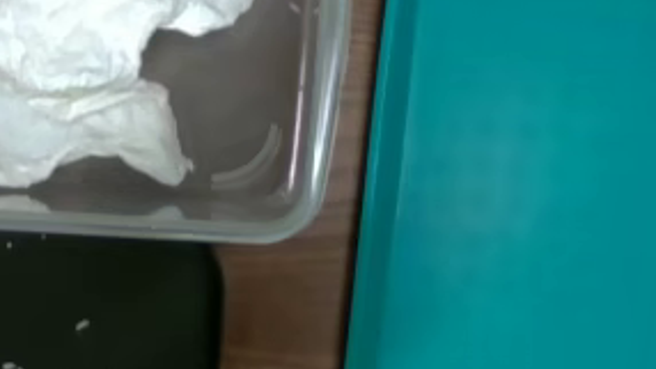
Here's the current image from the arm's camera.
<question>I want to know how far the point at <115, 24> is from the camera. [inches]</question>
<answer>Estimated at 11.9in.</answer>
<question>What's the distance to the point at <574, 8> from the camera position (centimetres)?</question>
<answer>About 35.3cm from the camera.</answer>
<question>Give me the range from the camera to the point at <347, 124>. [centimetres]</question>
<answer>Around 34.9cm.</answer>
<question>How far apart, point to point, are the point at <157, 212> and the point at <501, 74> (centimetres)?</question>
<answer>17.3cm</answer>
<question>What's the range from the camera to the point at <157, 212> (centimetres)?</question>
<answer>It's roughly 34.0cm from the lens.</answer>
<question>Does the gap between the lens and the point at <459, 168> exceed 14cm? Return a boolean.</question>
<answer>true</answer>
